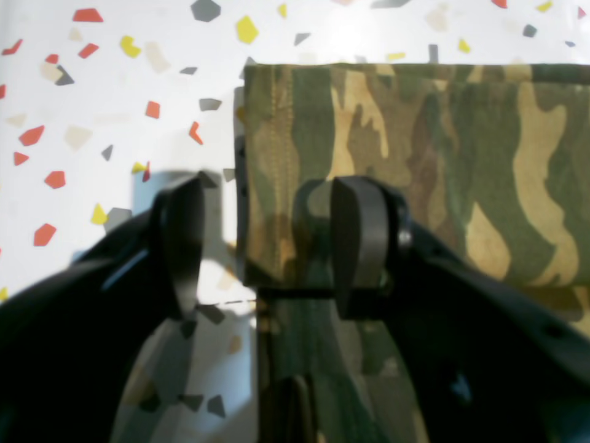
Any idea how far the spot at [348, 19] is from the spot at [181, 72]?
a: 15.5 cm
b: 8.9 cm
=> b
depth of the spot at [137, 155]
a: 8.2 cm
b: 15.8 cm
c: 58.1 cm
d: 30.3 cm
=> b
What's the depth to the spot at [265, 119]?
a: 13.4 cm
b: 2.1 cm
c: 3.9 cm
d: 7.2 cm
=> a
